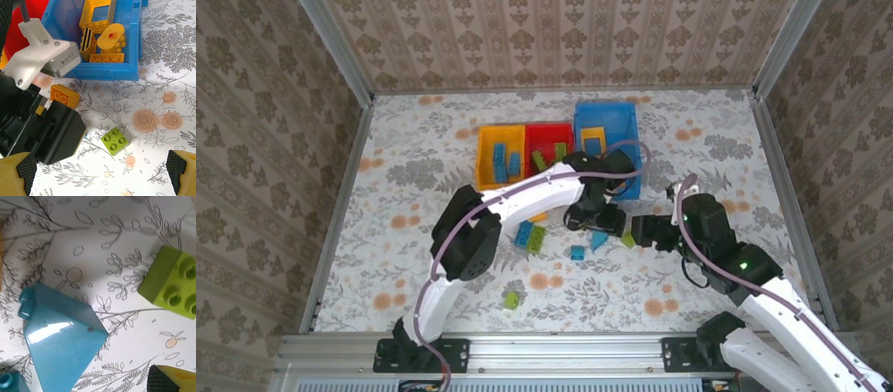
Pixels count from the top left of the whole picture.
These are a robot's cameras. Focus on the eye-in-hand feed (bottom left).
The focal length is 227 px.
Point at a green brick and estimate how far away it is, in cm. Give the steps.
Position in the image: (180, 283)
Endpoints: (167, 309), (194, 257)
Size in the image = √((194 - 167)² + (309 - 257)²) = 59 px
Actual size ≈ 3.0 cm
Depth = focal length · actual size / size in the image = 227 · 3.0 / 59 = 11.5 cm
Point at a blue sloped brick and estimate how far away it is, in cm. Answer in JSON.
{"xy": [62, 354], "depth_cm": 10.8}
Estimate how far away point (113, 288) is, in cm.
13.6
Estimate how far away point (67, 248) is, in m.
0.12
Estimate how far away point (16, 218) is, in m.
0.11
